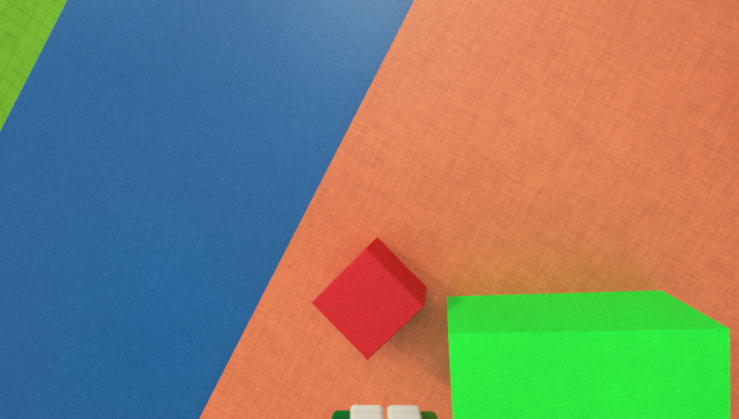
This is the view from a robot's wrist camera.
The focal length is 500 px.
> Does the surface at [500, 312] lie farther from the camera than the surface at [14, 209]? (Y/N)
N.
> Does the surface at [177, 0] lie farther from the camera than the block at pixel [372, 298]? (Y/N)
Y.
> Can you tell how far the surface at [473, 72] is from the camera?
Close to 9.2 inches.
> Give the depth of the surface at [565, 297] relative to the camera.
I'd estimate 9.0 inches.
> Could you tell me how far apart the surface at [14, 209] and the block at pixel [372, 298] really are?
Estimated: 8.4 inches.
> What's the z-distance of the surface at [396, 116] from the camera?
It's roughly 9.5 inches from the lens.
